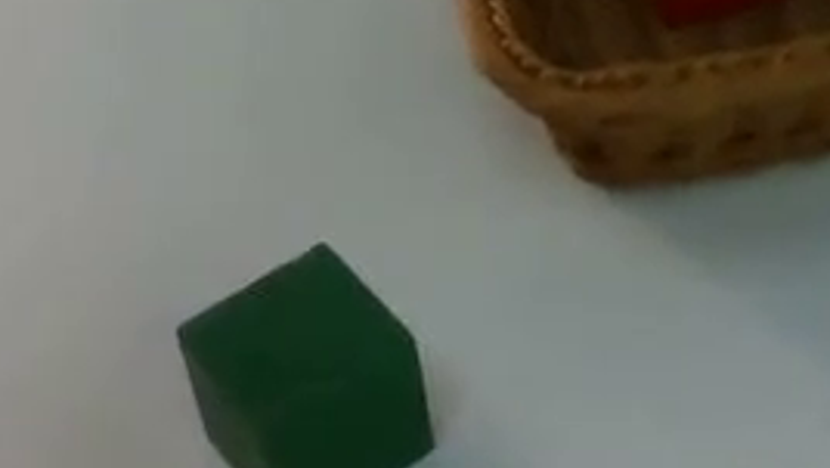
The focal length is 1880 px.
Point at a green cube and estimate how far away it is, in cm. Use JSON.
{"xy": [298, 364], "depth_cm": 51.1}
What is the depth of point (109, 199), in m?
0.63
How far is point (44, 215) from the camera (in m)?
0.62
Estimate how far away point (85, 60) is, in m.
0.68
